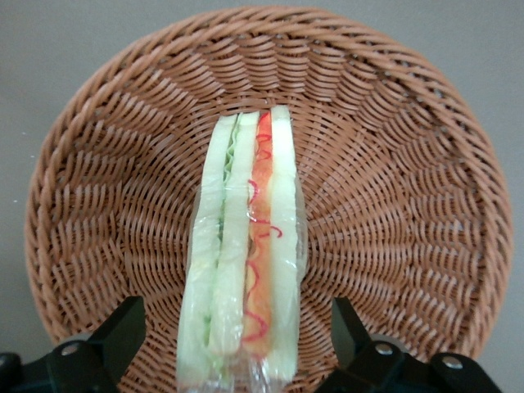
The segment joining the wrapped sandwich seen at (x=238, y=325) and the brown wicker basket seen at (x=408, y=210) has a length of sixteen centimetres.
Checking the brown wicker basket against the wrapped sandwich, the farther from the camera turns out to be the brown wicker basket.
